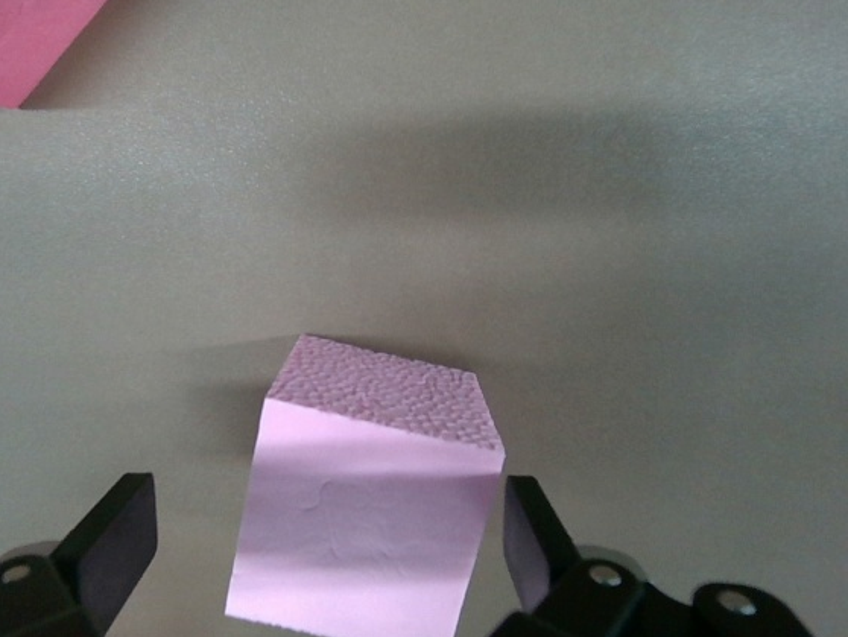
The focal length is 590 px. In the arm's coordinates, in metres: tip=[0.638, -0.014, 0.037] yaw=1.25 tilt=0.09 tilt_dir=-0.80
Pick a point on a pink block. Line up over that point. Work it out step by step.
Pink block: at (371, 517)
Spot straight below the gripper: (329, 509)
Gap right in the image ≈ 0.012 m
Gap up in the image ≈ 0.008 m
Image right, in the arm's axes = (cos(yaw), sin(yaw)) = (cos(1.25), sin(1.25)) = (0.315, 0.949)
Image up, in the arm's axes = (-sin(yaw), cos(yaw)) = (-0.949, 0.315)
Move = gap right × image right + gap up × image up = 0.012 × (0.315, 0.949) + 0.008 × (-0.949, 0.315) = (-0.004, 0.014) m
Goal = tip + move = (0.638, -0.014) + (-0.004, 0.014) = (0.634, 0.000) m
Length of the move = √((-0.004)² + 0.014²) = 0.015 m
Lined up already (within 0.02 m)? 0.015 < 0.02, so yes
